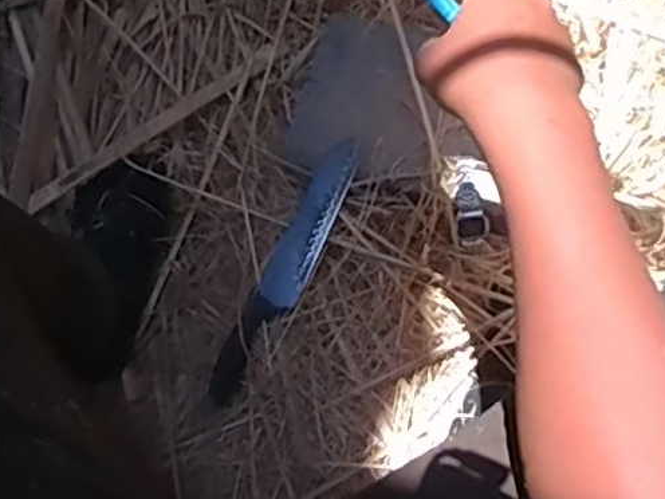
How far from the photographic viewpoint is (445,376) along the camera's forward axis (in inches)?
32.29

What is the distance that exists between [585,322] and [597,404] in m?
0.036

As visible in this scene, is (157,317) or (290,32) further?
(290,32)

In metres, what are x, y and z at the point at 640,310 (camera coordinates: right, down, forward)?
(0.129, 0.026, 0.331)

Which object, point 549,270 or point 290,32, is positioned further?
point 290,32

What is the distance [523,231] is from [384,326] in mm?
444

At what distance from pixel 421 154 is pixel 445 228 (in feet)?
0.261

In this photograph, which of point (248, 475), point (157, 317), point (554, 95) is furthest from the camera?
point (157, 317)

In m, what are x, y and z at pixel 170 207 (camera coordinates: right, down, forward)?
(-0.178, -0.046, 0.829)

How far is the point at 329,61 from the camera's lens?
0.865 m

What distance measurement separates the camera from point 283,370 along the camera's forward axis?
0.770 metres

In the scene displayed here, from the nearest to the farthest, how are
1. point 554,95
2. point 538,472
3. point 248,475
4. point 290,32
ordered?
point 538,472, point 554,95, point 248,475, point 290,32

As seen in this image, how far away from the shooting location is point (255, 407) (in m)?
0.765

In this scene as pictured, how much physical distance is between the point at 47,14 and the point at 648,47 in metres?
0.667

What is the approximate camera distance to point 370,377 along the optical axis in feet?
2.560

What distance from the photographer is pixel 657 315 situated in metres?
0.333

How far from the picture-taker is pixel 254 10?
941 mm

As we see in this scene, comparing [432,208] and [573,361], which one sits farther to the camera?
[432,208]

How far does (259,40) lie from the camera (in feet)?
3.043

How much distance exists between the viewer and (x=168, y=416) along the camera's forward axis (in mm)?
803

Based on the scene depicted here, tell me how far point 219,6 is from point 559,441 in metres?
0.742

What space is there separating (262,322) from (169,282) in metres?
0.130

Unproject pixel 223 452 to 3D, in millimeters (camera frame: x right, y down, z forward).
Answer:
(-111, 205, 759)
